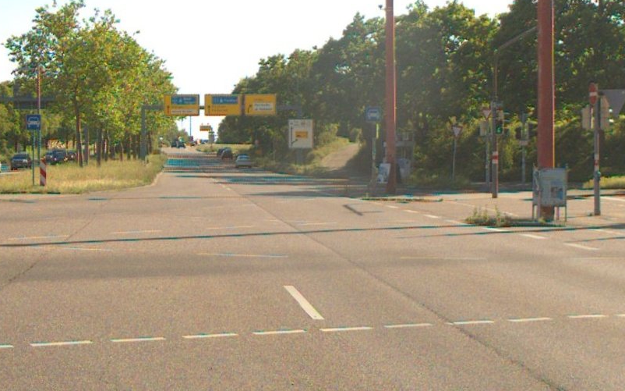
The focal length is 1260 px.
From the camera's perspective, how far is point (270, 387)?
884 cm

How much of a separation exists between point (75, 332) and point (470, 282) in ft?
21.3

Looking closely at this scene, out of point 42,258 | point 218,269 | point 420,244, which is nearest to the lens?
point 218,269

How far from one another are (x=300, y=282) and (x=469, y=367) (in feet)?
19.9

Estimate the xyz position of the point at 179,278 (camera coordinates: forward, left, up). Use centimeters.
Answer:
(1617, 171, -101)

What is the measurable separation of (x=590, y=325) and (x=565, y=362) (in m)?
2.34

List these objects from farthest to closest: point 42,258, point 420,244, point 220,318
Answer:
point 420,244
point 42,258
point 220,318

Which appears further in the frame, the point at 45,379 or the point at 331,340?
the point at 331,340

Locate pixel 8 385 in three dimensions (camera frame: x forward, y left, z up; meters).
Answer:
(8.67, 2.12, -1.27)

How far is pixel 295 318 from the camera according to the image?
12.4 metres

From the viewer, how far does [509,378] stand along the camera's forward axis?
9385mm

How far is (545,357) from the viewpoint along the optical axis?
10.4m

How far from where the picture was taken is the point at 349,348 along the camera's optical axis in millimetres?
10654

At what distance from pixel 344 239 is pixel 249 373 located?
568 inches

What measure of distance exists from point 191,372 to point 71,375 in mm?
898

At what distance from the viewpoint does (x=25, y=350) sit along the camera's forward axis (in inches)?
403

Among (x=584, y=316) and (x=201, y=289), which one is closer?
(x=584, y=316)

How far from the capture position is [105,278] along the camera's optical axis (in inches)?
627

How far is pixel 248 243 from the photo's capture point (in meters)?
22.6

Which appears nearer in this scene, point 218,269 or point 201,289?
point 201,289

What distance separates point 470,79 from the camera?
74.8 metres

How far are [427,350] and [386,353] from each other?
1.35ft

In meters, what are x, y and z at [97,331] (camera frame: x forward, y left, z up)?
(11.29, 1.94, -1.17)
